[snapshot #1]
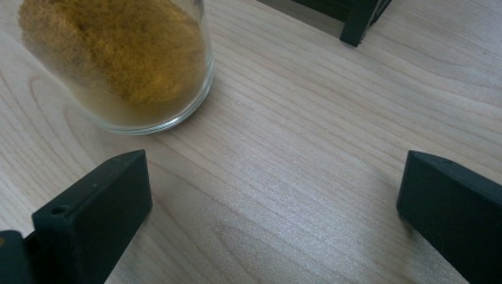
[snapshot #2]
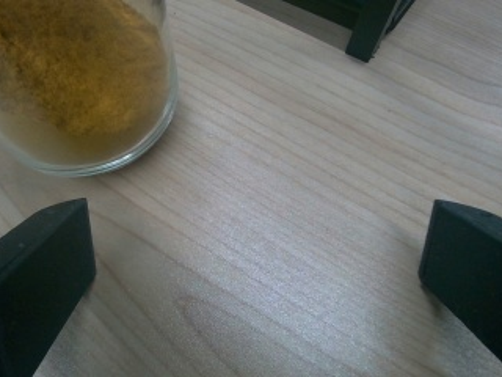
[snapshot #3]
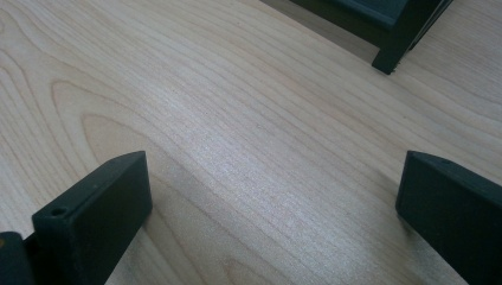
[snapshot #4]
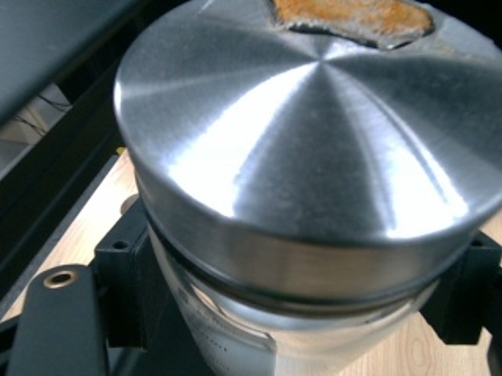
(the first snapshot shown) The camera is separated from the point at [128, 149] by 5.3 inches.
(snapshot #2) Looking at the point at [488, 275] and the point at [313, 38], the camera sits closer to the point at [488, 275].
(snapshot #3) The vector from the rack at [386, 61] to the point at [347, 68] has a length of 0.9 inches.
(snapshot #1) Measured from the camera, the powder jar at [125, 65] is 3.9 inches away.
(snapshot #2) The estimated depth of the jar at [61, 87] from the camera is 3.8 inches.
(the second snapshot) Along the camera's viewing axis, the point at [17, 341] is 2.4 inches out.
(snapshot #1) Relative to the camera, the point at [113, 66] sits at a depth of 3.8 inches.
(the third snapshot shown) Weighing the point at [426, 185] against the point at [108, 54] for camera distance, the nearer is the point at [426, 185].
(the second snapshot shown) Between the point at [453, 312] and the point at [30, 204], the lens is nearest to the point at [453, 312].
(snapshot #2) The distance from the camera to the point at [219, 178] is 5.5 inches.
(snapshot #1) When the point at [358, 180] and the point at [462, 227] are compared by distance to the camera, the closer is the point at [462, 227].
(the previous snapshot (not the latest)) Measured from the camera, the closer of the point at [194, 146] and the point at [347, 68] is the point at [194, 146].
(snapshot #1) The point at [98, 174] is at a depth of 2.9 inches.
